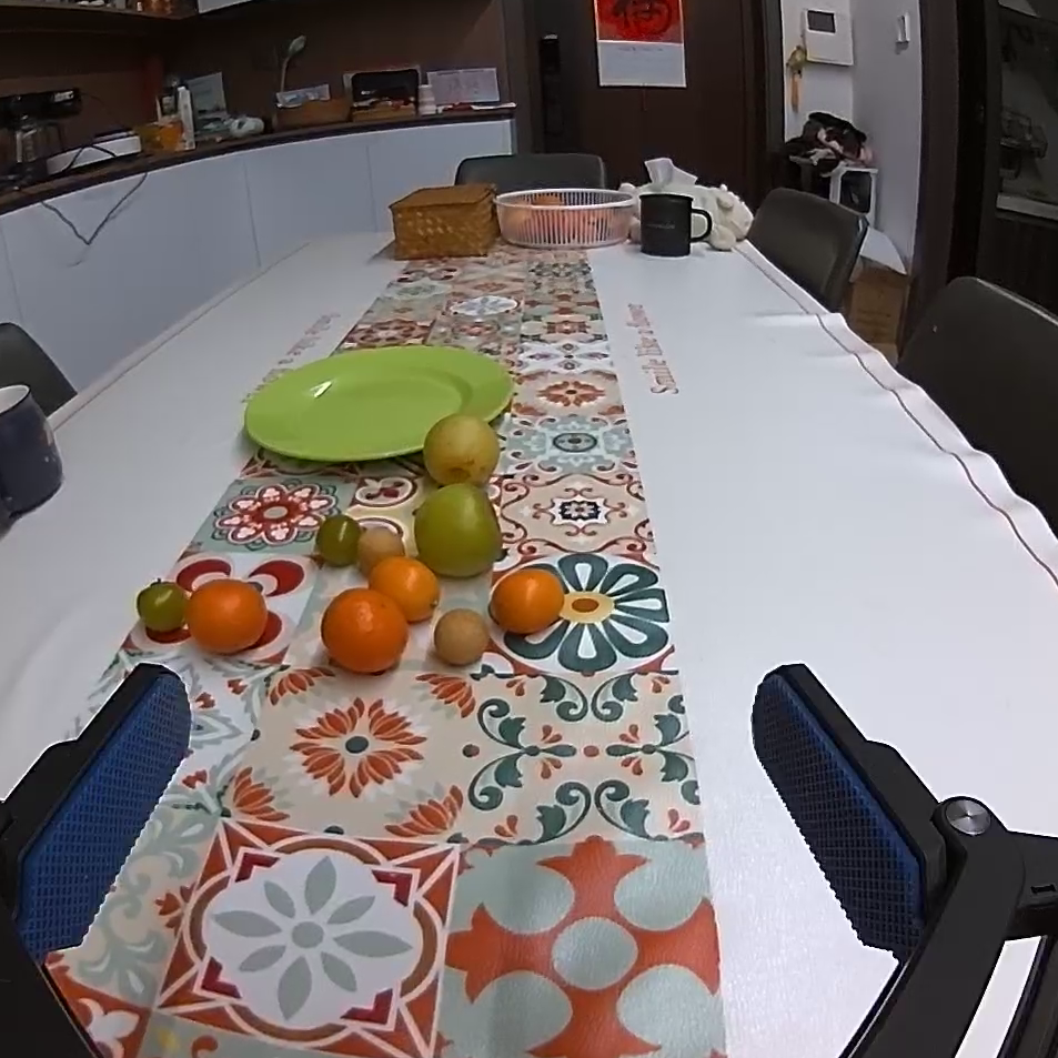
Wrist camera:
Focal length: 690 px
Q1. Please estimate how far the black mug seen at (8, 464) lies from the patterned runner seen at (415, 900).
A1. Approx. 44.0 centimetres.

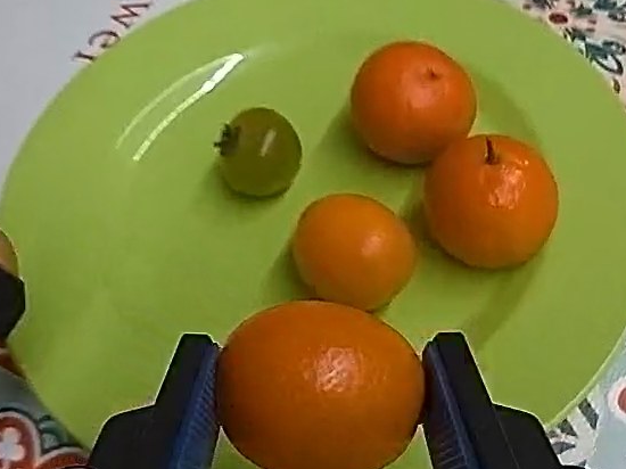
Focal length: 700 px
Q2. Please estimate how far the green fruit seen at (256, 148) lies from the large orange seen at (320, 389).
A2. Approx. 12.6 centimetres.

